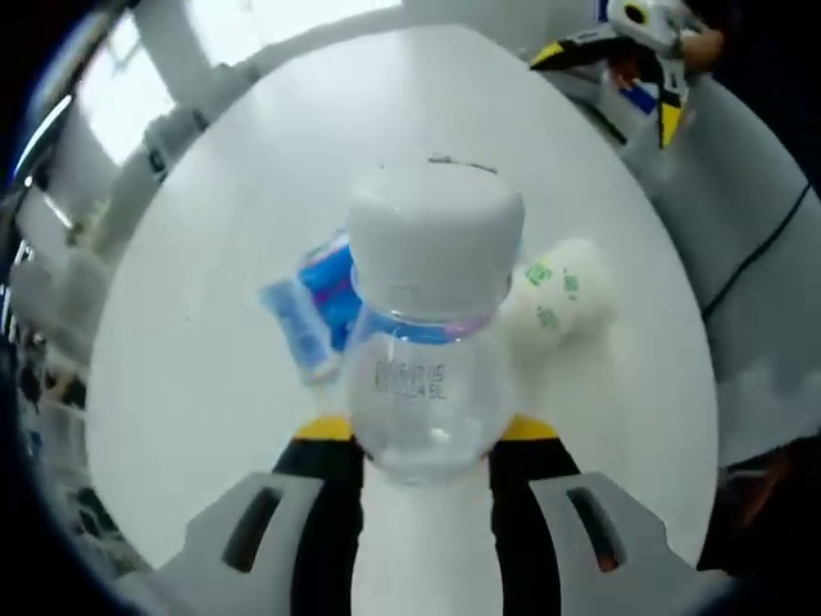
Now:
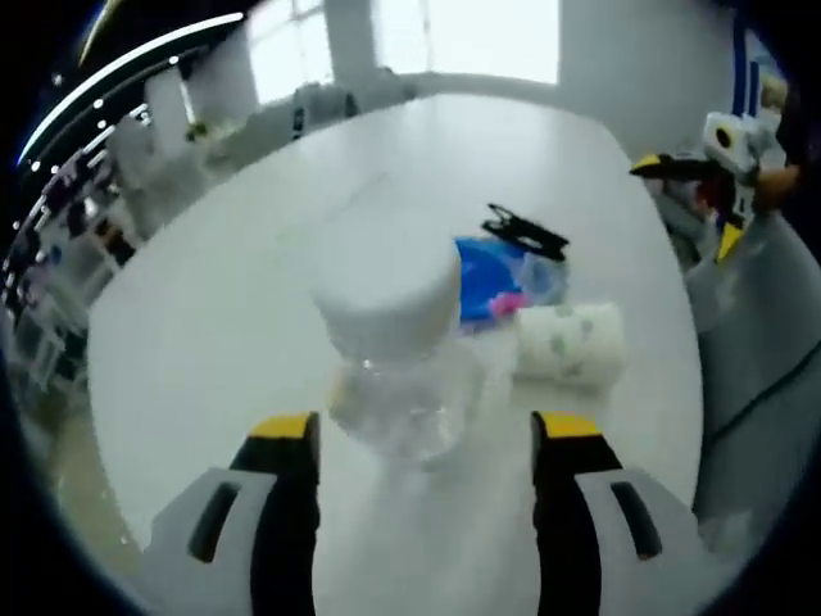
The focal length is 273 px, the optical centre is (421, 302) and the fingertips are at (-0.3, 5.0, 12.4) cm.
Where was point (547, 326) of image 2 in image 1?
[529, 303]
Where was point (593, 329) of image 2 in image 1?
[578, 284]
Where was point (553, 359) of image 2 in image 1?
[546, 335]
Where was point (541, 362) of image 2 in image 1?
[535, 343]
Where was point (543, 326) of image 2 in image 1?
[523, 306]
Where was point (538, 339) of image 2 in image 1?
[523, 323]
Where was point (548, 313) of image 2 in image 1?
[523, 285]
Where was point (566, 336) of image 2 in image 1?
[553, 305]
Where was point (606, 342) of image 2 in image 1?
[594, 291]
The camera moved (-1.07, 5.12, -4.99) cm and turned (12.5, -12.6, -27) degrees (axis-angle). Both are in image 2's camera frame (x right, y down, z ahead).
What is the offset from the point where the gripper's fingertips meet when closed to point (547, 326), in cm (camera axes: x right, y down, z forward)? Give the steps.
Match in image 1: (529, 303)
Lens distortion: small
With the camera's turn undone = (529, 303) rotated by (-12.5, 12.6, 27) degrees = (582, 439)
Shift in y = 439 - 326 = 113 px
Pixels from centre = 439 - 302 = 137 px
Depth = (focal length * move down - pixels from centre * move ahead) / shift = (273 * 5.12 - 137 * (-4.99)) / 113 = (1397.76 - (-683.63)) / 113 = 2081.39 / 113 = 18.4 cm
Right of the camera ≈ 9.2 cm
Down from the camera ≈ 1.8 cm
From the fingertips = (right, down, depth) - fingertips = (9.2, 1.8, 18.4) - (-0.3, 5.0, 12.4) = (9.5, -3.2, 6.0) cm
Would the fingertips close on that exact spot? no
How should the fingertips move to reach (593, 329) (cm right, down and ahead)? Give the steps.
Match in image 1: (578, 284)
Lens distortion: large, but it has little effect on this depth
With the camera's turn undone = (578, 284) rotated by (-12.5, 12.6, 27) degrees = (652, 451)
Shift in y = 451 - 329 = 122 px
Pixels from centre = 451 - 302 = 149 px
Depth = (focal length * move down - pixels from centre * move ahead) / shift = (273 * 5.12 - 149 * (-4.99)) / 122 = (1397.76 - (-743.51)) / 122 = 2141.27 / 122 = 17.6 cm
Right of the camera ≈ 13.0 cm
Down from the camera ≈ 2.0 cm
From the fingertips = (right, down, depth) - fingertips = (13.0, 2.0, 17.6) - (-0.3, 5.0, 12.4) = (13.3, -3.0, 5.2) cm
Would the fingertips close on that exact spot? no
